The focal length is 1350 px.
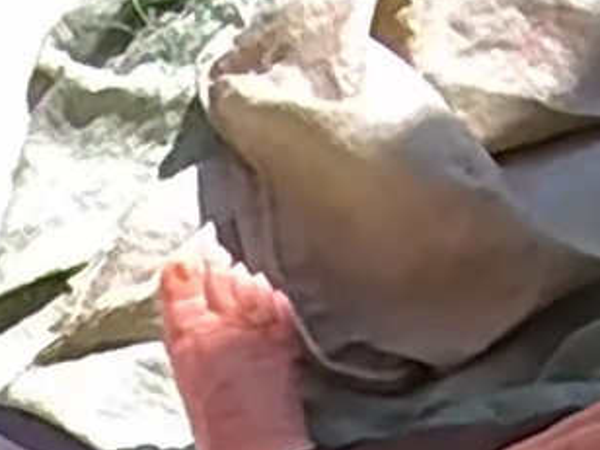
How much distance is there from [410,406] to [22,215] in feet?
1.099

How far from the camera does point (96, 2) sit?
1114mm

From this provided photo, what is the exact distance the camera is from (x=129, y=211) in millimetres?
1013

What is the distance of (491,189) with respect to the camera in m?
0.869

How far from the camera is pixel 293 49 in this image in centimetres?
96.8

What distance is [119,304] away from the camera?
3.055ft

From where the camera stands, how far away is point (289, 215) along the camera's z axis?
94.4cm

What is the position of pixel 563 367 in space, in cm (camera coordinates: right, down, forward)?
(16.7, 9.1, 84.7)

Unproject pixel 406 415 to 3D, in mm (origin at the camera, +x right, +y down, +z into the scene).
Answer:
(70, 125, 889)

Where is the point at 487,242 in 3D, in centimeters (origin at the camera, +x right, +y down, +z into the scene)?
(11.9, 1.1, 85.3)

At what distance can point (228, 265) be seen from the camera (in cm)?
86.4

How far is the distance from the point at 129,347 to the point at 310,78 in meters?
0.219

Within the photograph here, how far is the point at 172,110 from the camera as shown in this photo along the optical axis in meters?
1.053

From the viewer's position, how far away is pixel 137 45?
1102 mm
